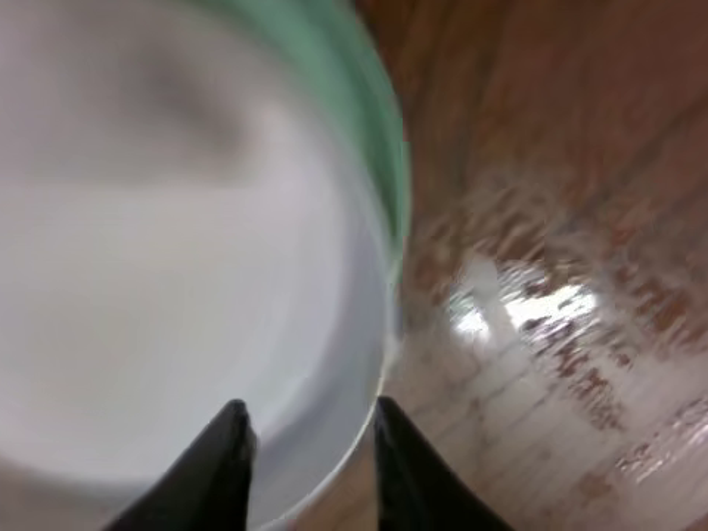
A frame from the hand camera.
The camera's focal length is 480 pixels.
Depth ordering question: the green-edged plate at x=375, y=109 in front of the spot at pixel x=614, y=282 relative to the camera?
Yes

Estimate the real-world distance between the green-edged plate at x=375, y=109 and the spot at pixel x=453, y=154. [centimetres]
Looks like 3 cm.

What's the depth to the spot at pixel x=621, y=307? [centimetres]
It's 18 cm away.

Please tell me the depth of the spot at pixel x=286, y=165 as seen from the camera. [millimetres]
Depth: 150 mm.

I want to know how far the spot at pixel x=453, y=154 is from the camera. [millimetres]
Estimated at 159 mm.

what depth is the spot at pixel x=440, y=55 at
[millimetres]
The spot at pixel x=440, y=55 sits about 147 mm away.

